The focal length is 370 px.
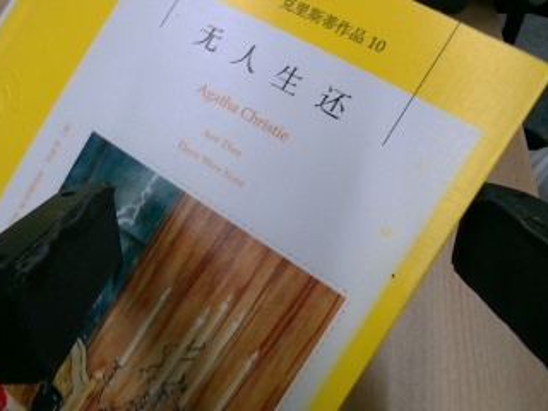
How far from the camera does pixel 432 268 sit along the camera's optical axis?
0.523ft

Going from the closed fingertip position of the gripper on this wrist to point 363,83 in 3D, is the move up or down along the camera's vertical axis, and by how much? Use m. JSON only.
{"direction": "up", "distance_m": 0.040}

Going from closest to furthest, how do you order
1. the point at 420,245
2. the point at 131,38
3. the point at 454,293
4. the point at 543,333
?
the point at 543,333 < the point at 420,245 < the point at 131,38 < the point at 454,293

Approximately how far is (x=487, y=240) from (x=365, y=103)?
0.148 feet

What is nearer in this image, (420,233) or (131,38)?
(420,233)

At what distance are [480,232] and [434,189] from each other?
1.4cm

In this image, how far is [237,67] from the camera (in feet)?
0.354

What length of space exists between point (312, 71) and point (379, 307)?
0.066m

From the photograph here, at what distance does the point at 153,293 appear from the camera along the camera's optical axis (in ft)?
0.349

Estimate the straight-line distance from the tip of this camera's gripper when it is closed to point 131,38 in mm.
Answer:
79

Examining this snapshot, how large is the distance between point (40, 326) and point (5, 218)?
0.065m

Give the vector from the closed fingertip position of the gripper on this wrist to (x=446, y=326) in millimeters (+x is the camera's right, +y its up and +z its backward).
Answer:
(60, -40, -33)

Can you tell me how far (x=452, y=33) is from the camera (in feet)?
0.321

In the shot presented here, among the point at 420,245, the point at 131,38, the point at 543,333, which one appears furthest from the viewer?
the point at 131,38

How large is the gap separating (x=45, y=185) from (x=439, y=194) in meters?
0.115

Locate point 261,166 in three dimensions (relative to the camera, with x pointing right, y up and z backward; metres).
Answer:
(-0.004, 0.011, -0.104)

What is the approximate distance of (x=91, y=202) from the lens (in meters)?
0.078

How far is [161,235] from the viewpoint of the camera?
108mm

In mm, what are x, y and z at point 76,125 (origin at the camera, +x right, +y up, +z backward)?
(-63, 26, -116)

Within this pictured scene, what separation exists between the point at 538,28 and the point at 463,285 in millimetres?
1588

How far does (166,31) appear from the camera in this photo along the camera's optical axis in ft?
0.370

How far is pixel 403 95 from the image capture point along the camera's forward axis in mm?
99

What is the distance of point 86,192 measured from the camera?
0.081m

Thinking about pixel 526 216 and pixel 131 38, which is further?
pixel 131 38

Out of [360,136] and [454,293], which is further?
[454,293]

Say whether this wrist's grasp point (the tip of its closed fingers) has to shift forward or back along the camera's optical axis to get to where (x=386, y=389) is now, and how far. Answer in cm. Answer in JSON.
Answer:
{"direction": "forward", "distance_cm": 2.1}

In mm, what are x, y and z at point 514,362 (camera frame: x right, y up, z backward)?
(88, -58, -139)
